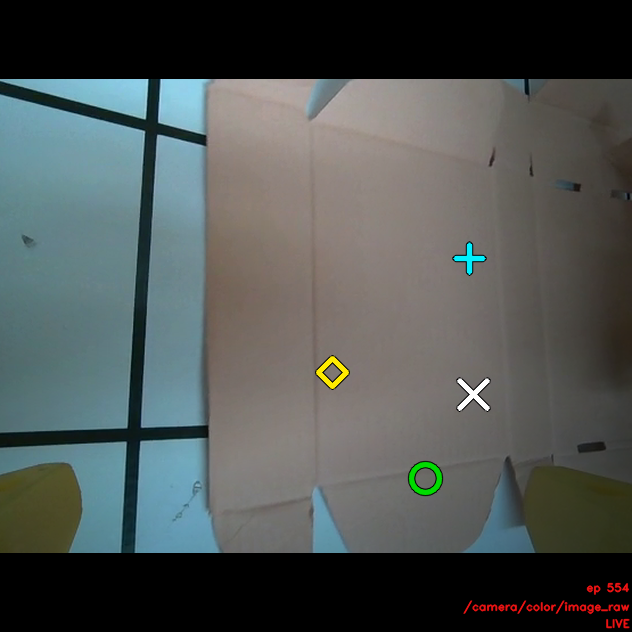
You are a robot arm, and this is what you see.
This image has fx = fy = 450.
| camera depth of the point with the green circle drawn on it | 19.1 cm |
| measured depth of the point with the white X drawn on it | 21.1 cm |
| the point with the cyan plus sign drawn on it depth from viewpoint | 21.9 cm |
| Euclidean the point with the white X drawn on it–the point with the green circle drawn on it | 4.6 cm |
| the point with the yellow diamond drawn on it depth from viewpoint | 17.3 cm |
